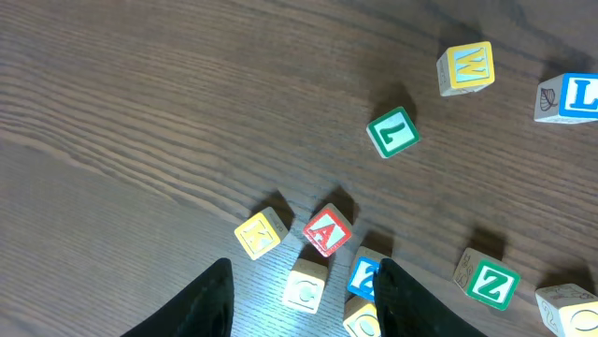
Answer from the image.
Depth of the spot at (x=5, y=200) minus depth of the spot at (x=420, y=310)? About 26.7 cm.
